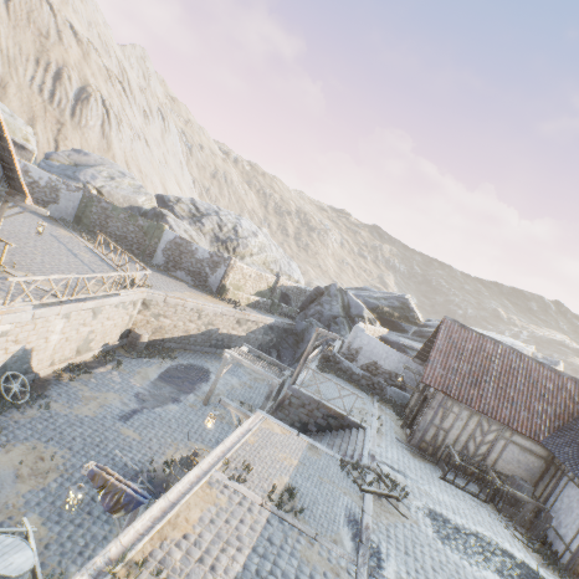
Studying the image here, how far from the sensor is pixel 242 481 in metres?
9.46

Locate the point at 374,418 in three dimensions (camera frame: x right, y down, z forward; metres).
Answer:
(4.18, 6.41, 19.19)

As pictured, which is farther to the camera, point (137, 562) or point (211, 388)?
point (211, 388)

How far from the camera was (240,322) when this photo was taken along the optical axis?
2918 centimetres

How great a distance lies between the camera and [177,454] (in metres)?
14.9

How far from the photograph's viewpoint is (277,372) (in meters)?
20.2

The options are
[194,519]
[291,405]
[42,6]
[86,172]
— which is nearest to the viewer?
[194,519]

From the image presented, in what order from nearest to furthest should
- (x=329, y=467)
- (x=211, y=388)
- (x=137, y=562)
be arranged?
(x=137, y=562) → (x=329, y=467) → (x=211, y=388)

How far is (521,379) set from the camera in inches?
719

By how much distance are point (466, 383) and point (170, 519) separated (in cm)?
1459

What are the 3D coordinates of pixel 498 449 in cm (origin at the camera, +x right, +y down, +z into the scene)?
(905, 697, 1679)

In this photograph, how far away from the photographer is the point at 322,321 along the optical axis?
33.8 metres

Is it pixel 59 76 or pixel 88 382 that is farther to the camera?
pixel 59 76

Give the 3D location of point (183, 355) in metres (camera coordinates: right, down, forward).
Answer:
(-6.79, 4.34, 25.03)

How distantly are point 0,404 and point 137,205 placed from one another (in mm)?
24699

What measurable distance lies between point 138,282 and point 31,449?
10864mm

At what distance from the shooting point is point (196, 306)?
25.5m

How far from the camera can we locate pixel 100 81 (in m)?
63.4

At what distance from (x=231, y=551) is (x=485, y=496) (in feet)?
41.6

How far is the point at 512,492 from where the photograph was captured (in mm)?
14844

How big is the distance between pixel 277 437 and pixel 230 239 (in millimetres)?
28453

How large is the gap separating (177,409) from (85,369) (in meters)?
4.52

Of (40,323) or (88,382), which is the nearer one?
(40,323)
